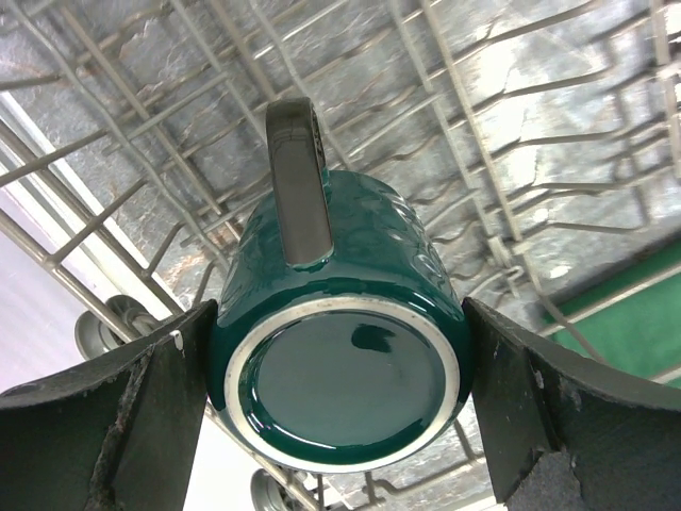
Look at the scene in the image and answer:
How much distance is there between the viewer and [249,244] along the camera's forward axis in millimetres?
139

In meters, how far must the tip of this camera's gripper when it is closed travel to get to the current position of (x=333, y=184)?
0.047

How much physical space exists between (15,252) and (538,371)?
288 millimetres

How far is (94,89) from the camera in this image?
199 millimetres

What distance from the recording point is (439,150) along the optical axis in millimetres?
230

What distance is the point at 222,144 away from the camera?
8.54 inches

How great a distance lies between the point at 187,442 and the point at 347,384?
0.047 m

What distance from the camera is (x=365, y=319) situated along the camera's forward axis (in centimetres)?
11.1

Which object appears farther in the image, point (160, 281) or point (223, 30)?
point (160, 281)

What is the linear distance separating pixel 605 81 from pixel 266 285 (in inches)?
8.69

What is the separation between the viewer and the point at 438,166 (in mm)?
234

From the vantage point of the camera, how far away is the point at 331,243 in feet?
0.359

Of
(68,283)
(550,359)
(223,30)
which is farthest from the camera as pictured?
(223,30)

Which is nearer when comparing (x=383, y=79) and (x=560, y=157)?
(x=383, y=79)

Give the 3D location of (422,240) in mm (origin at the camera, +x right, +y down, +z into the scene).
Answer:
(26, -6, 143)

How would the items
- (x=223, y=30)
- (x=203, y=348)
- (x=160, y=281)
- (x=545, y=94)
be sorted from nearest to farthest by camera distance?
(x=203, y=348) → (x=223, y=30) → (x=545, y=94) → (x=160, y=281)

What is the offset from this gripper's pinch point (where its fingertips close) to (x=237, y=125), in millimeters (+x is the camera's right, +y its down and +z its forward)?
(-54, -86, 64)

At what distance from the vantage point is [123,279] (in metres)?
0.239

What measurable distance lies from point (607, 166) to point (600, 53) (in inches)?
2.51

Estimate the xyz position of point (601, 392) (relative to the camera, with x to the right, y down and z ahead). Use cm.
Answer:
(4.2, 2.3, 6.9)

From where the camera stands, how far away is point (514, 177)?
0.242 m

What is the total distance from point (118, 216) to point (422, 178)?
0.171 meters

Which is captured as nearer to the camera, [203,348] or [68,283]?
[203,348]

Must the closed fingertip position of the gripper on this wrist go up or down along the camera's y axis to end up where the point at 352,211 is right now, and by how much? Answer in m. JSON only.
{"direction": "up", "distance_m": 0.034}

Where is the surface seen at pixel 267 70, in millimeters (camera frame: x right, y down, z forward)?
(-39, -91, 204)

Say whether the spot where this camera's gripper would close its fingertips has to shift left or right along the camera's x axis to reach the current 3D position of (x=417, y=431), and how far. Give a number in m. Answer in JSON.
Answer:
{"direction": "right", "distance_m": 0.024}

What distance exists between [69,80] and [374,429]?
208mm
